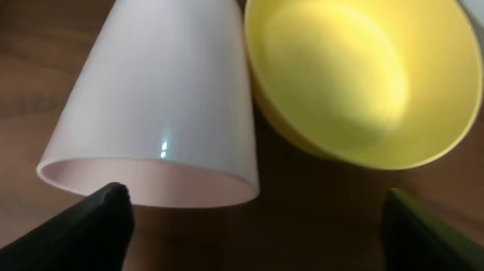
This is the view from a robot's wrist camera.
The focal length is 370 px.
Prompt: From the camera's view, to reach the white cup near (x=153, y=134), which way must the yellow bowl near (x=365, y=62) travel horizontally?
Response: Left.

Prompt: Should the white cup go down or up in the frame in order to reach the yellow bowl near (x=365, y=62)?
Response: Up.

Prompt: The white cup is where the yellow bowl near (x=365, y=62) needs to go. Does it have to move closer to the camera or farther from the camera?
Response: Closer.

